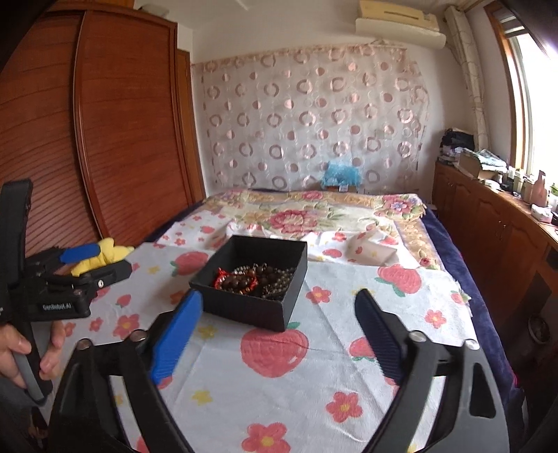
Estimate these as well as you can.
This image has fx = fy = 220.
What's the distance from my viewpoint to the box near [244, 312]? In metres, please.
0.246
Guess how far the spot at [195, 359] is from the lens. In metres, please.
0.212
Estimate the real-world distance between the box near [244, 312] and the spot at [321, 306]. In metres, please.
0.103
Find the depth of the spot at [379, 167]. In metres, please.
1.809
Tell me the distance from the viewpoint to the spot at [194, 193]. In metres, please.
1.407
